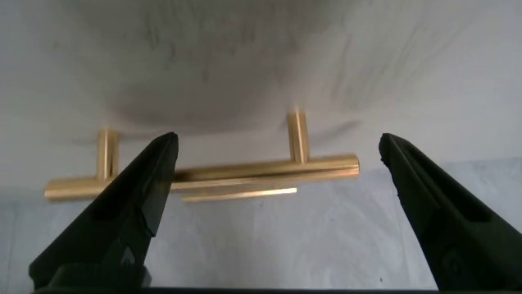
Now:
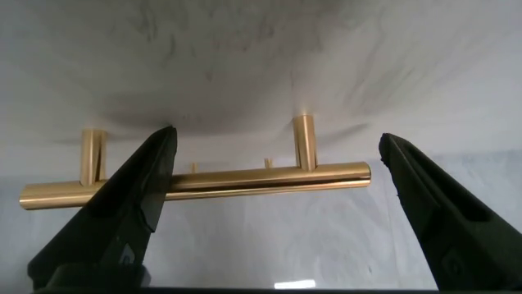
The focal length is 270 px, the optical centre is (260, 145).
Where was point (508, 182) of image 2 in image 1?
out of view
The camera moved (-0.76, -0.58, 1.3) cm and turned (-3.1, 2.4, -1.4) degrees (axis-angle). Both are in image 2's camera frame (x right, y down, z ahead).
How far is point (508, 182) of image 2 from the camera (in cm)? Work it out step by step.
Same point in image 1: out of view, so can't triangulate
Depth by eye ≈ 52.6 cm
